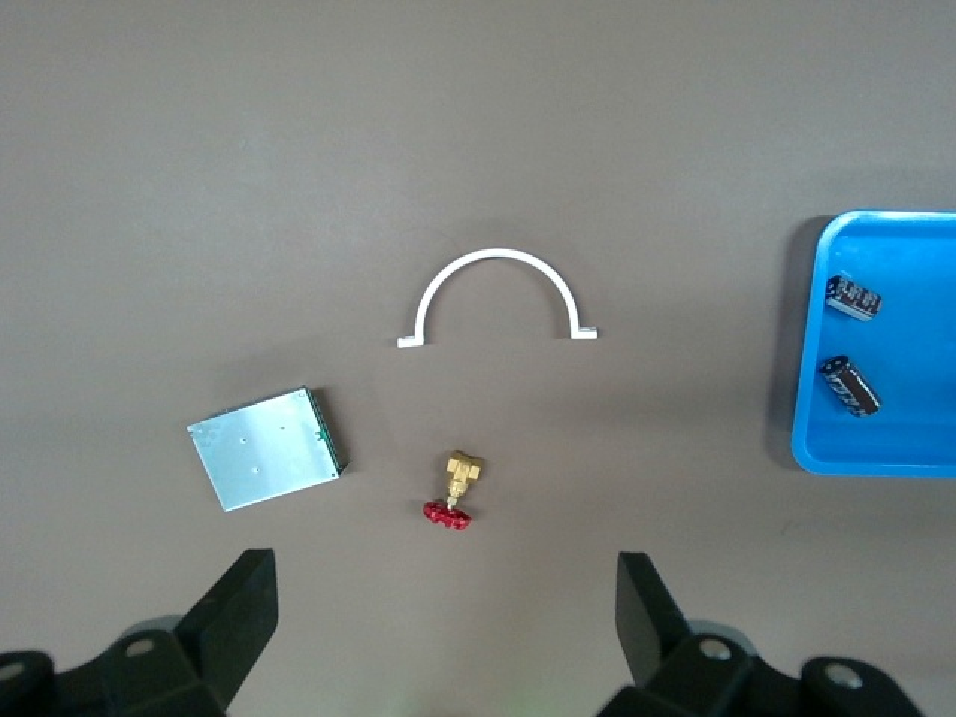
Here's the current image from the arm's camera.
[request] Tell me whether the jaws would still fall short of the white clamp @ [578, 332] once pushed 8 inches along their axis.
[reply] yes
[request] What lateral correction lines the TCP up with the white clamp @ [578, 332] in inches? Leave out the unit. Use signs: + is left.
[reply] -4.1
[request] How much should the hand move up or down, in its own frame, to line up with the white clamp @ [578, 332] in inches? Leave out the unit. Positive means up.
[reply] +2.3
